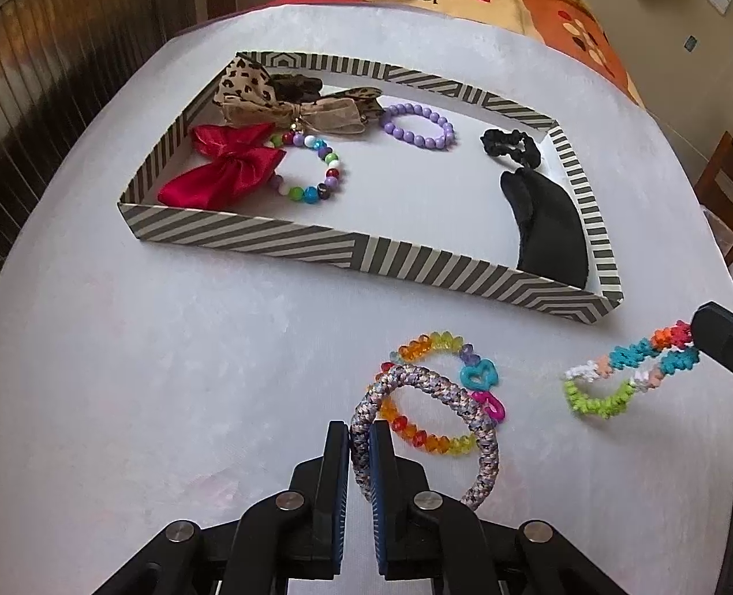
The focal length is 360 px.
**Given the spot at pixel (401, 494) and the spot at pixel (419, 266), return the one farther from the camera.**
spot at pixel (419, 266)

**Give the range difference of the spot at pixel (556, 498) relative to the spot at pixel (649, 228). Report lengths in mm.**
-155

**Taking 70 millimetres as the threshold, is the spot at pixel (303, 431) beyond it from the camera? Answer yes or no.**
Yes.

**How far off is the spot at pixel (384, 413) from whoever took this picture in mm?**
172

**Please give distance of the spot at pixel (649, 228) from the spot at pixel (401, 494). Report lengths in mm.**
429

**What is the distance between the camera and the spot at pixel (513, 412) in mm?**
186

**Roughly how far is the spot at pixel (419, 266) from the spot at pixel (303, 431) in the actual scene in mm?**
108

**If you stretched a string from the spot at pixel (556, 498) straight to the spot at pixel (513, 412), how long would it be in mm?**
62

